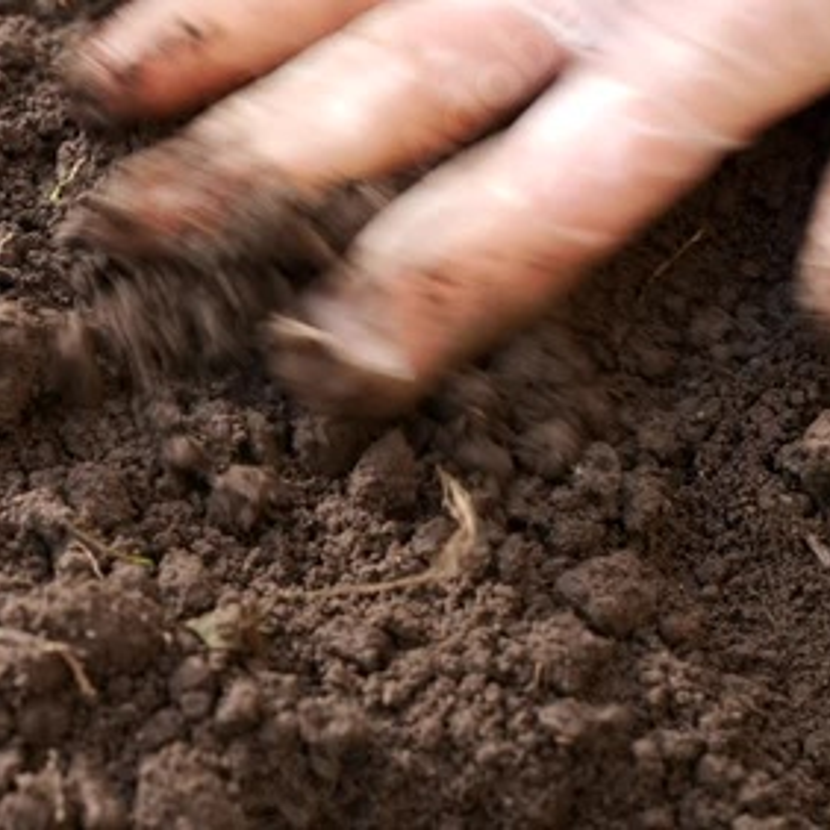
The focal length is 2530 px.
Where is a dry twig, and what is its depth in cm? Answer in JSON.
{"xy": [442, 557], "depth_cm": 30.1}
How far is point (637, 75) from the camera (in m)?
0.317
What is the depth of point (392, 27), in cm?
33.0
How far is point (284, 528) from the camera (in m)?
0.305
